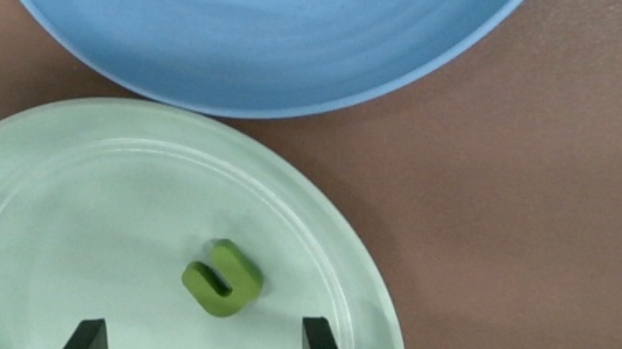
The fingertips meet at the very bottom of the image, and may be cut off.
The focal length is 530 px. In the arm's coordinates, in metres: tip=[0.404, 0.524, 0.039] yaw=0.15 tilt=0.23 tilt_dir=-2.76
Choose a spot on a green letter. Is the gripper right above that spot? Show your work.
Green letter: pixel (238, 285)
Spot straight below the gripper: (229, 292)
Gap right in the picture ≈ 0.003 m
Gap up in the picture ≈ 0.003 m
Picture right, in the arm's axes = (cos(yaw), sin(yaw)) = (cos(0.15), sin(0.15)) = (0.989, 0.149)
Picture up, in the arm's axes = (-sin(yaw), cos(yaw)) = (-0.149, 0.989)
Move = gap right · picture right + gap up · picture up = 0.003 · (0.989, 0.149) + 0.003 · (-0.149, 0.989) = (0.003, 0.003) m
New position = tip + move = (0.404, 0.524) + (0.003, 0.003) = (0.407, 0.527) m
Length of the move = √(0.003² + 0.003²) = 0.004 m
Lined up (within 0.02 m)? 0.004 < 0.02, so yes
